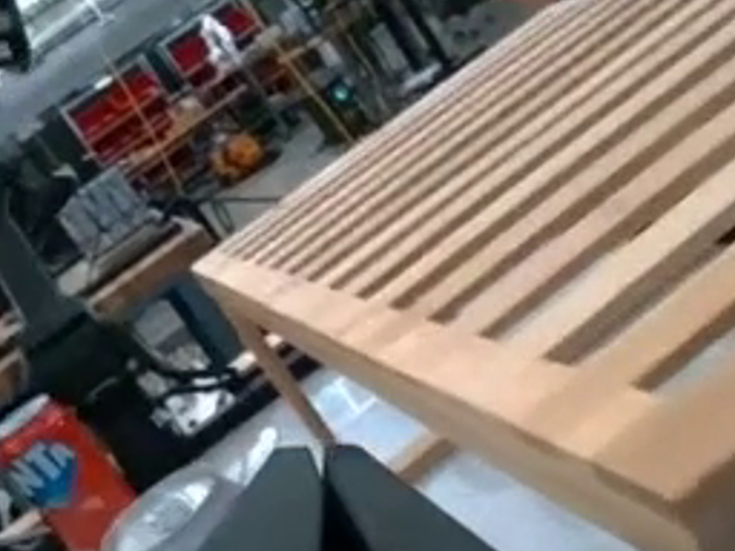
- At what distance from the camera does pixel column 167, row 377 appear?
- 0.795 metres.
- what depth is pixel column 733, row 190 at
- 0.195 metres.
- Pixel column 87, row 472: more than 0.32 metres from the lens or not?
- Yep.
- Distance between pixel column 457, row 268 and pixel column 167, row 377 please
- 0.580 metres.
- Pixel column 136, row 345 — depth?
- 0.755 metres.
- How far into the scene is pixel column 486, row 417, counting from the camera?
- 0.173 metres.
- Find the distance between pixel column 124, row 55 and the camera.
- 4.804 metres.
